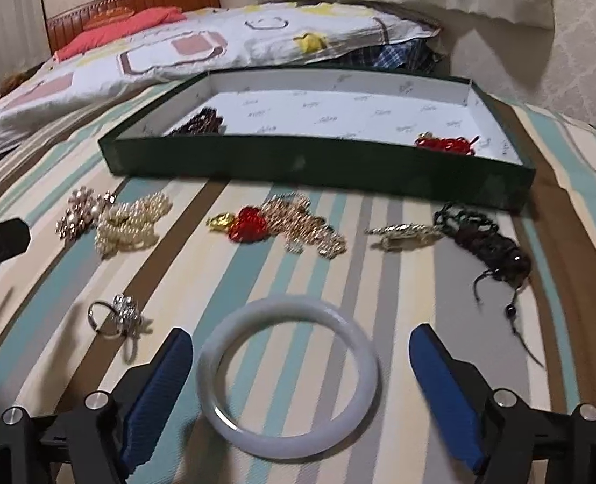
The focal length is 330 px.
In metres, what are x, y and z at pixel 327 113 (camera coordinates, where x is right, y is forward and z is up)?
(0.030, 0.313, 0.129)

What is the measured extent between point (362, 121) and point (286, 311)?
221mm

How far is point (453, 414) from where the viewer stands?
0.242ft

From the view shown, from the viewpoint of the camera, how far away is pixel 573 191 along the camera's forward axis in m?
0.203

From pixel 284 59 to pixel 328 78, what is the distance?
0.428 metres

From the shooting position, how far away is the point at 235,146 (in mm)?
210

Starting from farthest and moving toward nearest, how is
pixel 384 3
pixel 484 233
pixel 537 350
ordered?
pixel 384 3 > pixel 484 233 > pixel 537 350

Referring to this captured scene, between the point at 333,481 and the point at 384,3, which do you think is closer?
the point at 333,481

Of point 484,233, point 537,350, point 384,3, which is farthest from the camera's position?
point 384,3

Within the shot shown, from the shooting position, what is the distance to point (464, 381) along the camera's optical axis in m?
0.077

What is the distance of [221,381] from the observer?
123 millimetres

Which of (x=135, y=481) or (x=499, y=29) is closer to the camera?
(x=135, y=481)

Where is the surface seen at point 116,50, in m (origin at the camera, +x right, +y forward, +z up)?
(-0.538, 0.752, 0.571)

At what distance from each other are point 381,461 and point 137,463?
80mm

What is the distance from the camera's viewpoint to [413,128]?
0.280 meters

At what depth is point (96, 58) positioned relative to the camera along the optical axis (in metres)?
0.699

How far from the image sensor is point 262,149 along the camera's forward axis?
0.677 feet

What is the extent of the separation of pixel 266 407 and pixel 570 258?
7.58 inches

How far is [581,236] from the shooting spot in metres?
0.166

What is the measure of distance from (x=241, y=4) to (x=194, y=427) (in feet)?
8.592

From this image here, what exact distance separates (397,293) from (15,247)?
192mm

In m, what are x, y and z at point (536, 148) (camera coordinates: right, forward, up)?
(0.234, 0.254, 0.093)

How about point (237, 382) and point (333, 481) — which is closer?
point (333, 481)
